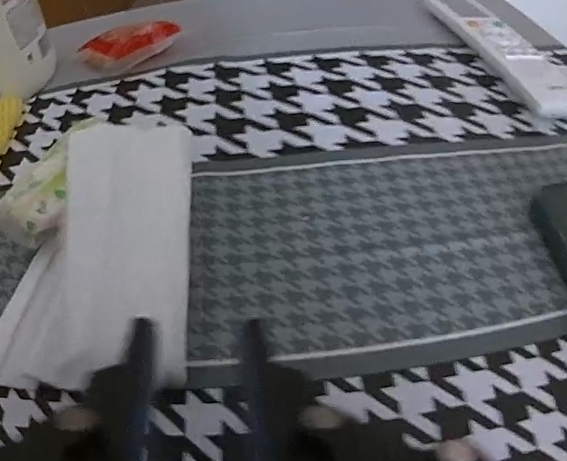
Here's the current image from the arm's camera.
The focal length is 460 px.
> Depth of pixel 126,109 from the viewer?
The depth is 28.4 centimeters.
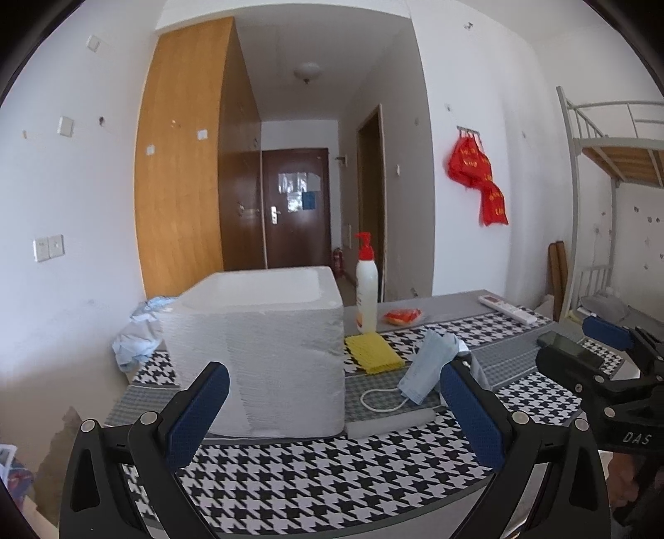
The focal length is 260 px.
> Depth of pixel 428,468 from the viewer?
The depth is 20.2 centimeters.
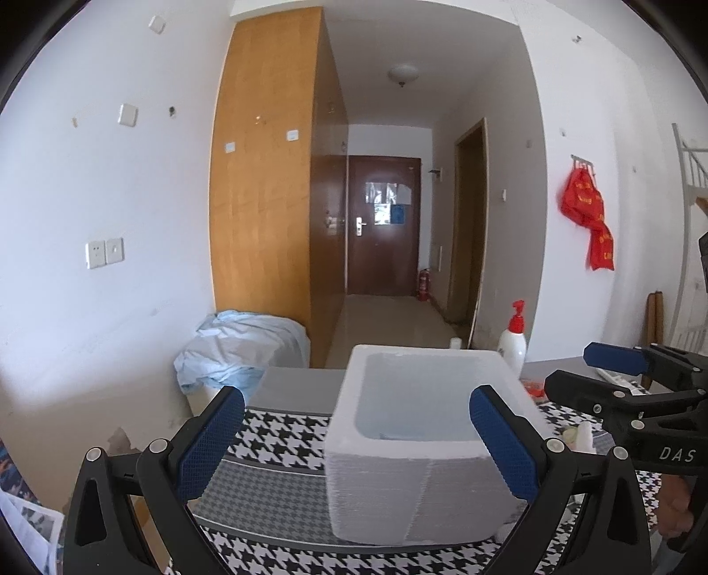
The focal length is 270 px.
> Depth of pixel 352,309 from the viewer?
The depth is 338.5 centimeters.
